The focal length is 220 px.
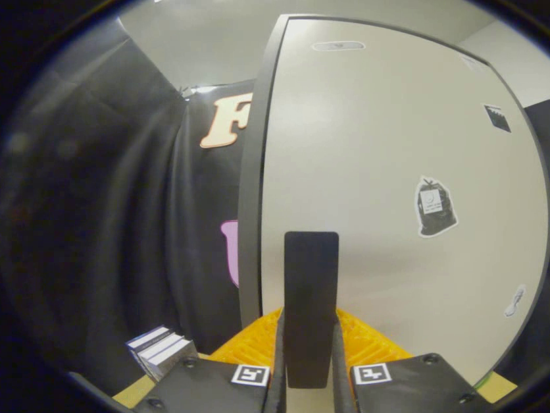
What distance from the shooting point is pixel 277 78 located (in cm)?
16.2

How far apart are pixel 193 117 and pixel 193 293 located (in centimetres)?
85.5

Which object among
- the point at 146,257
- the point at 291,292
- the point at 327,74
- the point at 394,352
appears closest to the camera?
the point at 394,352

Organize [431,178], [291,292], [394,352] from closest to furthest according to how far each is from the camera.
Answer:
[394,352]
[291,292]
[431,178]

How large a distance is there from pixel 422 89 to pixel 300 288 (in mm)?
211

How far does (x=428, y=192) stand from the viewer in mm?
124

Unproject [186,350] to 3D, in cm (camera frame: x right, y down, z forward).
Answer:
(-24.8, 40.0, 39.2)

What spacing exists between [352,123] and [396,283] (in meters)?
0.136

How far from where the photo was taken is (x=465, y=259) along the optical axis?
0.109m

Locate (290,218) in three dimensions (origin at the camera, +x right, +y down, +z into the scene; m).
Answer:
(0.010, 0.009, 0.141)

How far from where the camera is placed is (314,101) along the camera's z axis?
0.497 feet

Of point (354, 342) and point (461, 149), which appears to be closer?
point (354, 342)

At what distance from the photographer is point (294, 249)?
105 millimetres

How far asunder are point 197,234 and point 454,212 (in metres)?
0.789

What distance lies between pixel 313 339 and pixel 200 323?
0.831 m

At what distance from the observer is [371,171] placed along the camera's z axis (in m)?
0.135

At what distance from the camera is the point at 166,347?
326mm

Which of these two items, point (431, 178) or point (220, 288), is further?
point (220, 288)

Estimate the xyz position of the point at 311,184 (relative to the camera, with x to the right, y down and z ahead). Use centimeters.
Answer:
(2.4, -1.7, 14.2)

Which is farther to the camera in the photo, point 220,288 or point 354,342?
point 220,288

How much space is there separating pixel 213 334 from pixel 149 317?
0.270m

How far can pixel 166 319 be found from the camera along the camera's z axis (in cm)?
69.4

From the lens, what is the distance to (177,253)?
0.781m
